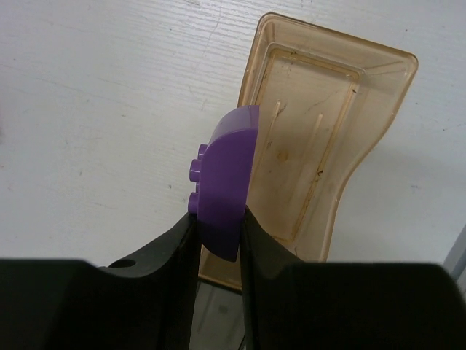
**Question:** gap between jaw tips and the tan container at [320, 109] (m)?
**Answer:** 0.114 metres.

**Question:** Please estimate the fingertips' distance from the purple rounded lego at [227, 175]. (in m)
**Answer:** 0.041 metres.

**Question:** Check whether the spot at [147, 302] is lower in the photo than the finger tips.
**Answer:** Yes.

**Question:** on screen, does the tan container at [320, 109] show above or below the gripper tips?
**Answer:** Above.

